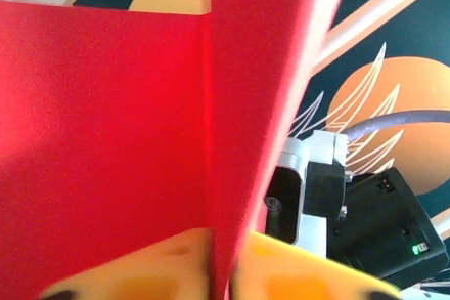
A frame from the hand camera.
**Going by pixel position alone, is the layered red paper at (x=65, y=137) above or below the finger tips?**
above

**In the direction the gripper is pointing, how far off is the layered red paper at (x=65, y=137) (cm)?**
5.7 centimetres

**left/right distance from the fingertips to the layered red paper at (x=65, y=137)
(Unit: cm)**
5.6 centimetres left

